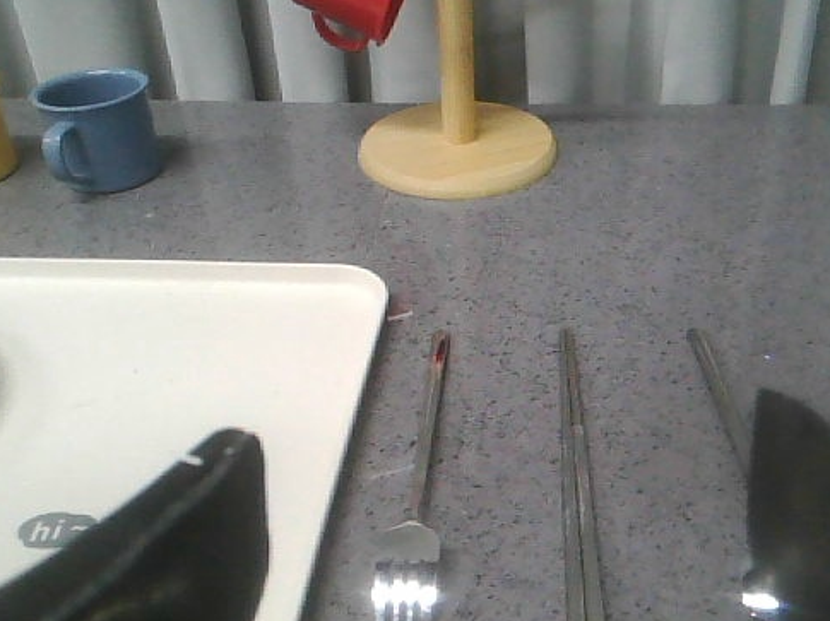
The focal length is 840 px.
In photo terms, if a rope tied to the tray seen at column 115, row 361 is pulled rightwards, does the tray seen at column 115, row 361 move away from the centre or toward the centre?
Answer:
toward the centre
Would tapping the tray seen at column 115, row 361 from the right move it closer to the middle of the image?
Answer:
no
